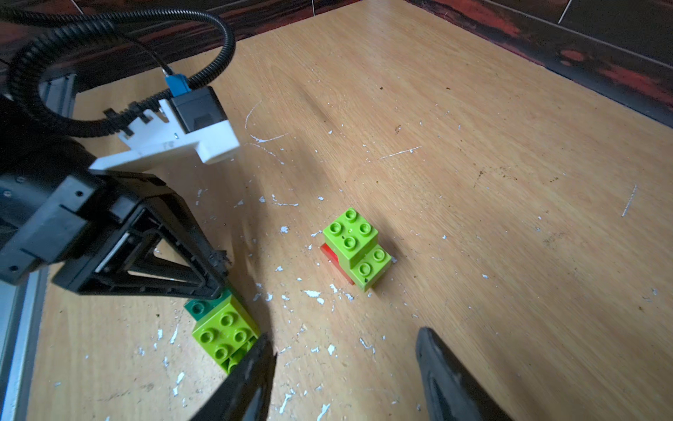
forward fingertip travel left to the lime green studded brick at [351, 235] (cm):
9.0
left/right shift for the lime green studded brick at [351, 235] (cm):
0.7 right
